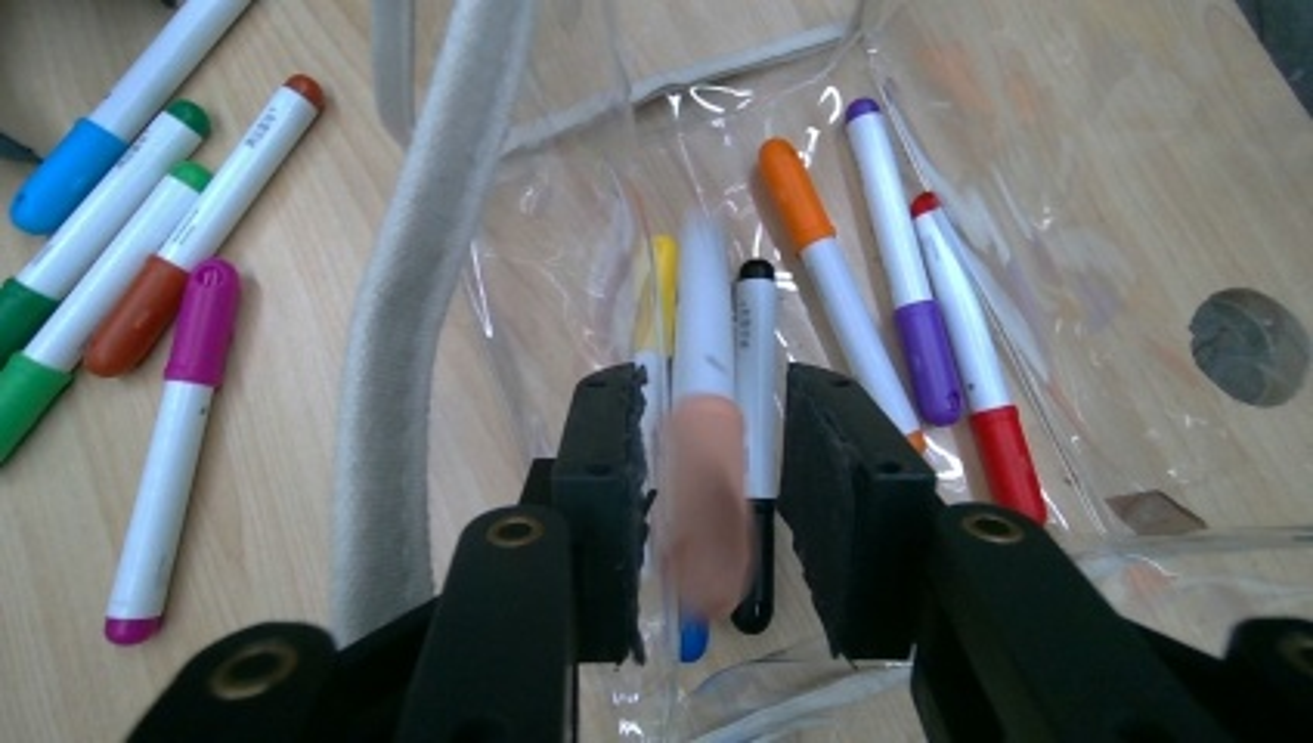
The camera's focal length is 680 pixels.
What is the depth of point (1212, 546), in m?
0.257
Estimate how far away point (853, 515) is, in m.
0.077
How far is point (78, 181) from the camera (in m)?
0.250
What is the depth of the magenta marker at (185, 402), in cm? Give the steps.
Physical span ~ 13.3 cm
Edge pixels: (126, 642), (221, 261)
Apparent span = sqrt((221 - 126)**2 + (642 - 261)**2) = 393 px
Depth = focal length * physical span / apparent span = 680 * 13.3 / 393 = 23.0 cm
